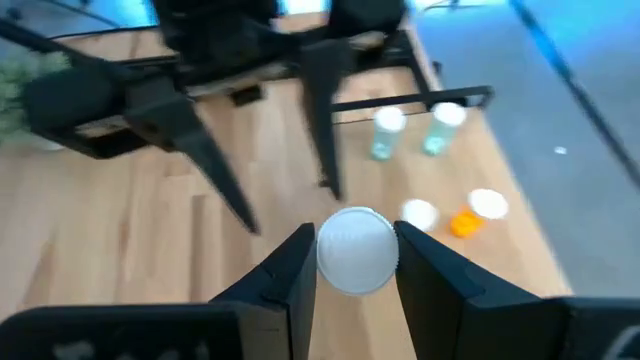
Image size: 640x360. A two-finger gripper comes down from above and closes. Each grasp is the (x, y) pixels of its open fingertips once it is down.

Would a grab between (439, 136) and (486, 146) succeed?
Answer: No

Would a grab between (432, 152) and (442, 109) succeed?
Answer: Yes

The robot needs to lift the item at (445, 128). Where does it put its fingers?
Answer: [[417, 110], [462, 153]]

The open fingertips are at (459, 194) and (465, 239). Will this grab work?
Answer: Yes

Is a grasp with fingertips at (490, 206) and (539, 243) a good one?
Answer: No

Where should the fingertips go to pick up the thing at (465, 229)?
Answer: [[452, 195], [493, 237]]

